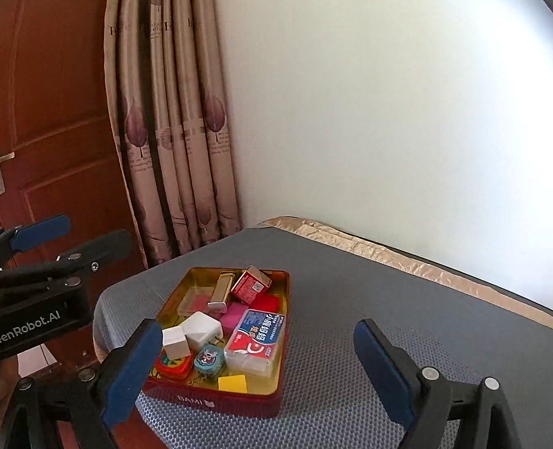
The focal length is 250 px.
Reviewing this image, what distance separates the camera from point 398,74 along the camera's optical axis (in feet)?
1.457

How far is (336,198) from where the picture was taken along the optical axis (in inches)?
26.60

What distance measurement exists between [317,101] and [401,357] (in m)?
0.664

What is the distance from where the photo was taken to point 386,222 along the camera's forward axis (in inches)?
23.21

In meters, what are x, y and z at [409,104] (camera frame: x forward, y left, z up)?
(0.455, -0.295, 0.270)

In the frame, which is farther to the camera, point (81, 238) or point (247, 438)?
point (81, 238)

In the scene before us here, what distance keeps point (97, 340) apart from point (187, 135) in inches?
27.51

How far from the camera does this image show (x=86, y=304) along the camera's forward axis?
0.241 ft

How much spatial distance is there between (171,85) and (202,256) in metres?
0.602

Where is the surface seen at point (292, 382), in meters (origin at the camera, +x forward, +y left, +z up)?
(0.254, -0.022, -0.184)

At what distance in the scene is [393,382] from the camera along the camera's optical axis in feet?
0.224

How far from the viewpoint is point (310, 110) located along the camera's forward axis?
2.101 ft

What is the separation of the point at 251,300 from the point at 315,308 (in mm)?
105

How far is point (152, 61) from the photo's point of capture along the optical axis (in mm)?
634

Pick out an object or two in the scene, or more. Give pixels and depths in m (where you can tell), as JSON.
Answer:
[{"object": "tin", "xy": [214, 402], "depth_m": 0.201}, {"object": "curtain", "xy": [173, 137], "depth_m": 0.769}, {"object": "brown door", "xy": [46, 116]}, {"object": "white wall", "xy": [382, 116], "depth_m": 0.512}]

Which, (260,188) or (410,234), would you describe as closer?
(410,234)

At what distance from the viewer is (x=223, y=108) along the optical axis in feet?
2.763

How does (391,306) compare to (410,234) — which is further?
(410,234)
